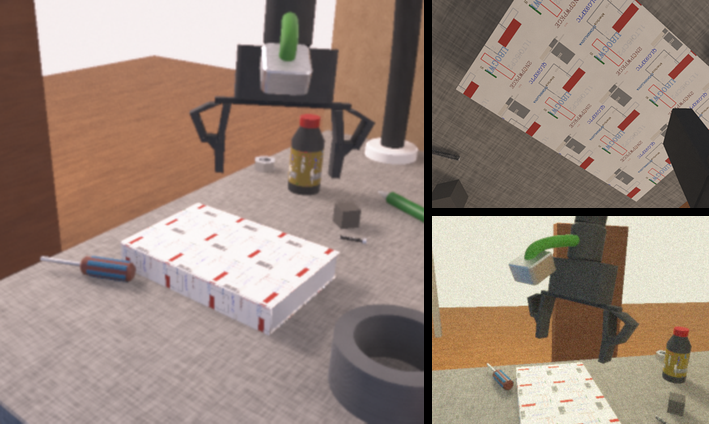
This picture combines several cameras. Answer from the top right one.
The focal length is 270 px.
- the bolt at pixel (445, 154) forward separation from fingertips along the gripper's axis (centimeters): 11
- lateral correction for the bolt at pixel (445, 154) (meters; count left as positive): +0.12
